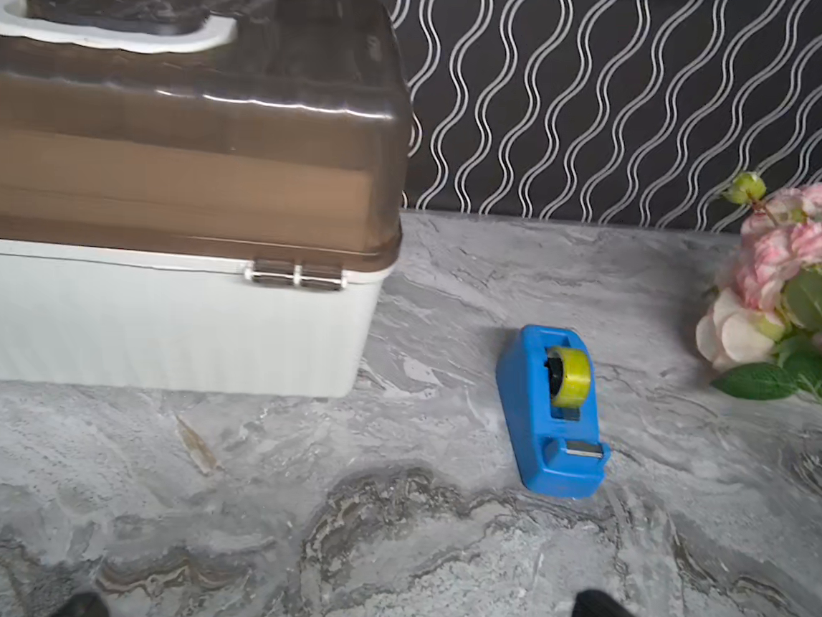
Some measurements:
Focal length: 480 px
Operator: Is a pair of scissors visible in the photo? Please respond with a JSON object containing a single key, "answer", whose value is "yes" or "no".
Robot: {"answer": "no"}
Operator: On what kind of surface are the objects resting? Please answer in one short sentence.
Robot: The objects are resting on a grey, marble-patterned surface.
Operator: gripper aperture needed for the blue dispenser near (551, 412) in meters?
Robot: 0.067
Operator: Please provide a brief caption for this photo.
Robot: Tape dispenser, storage box and pink flowers
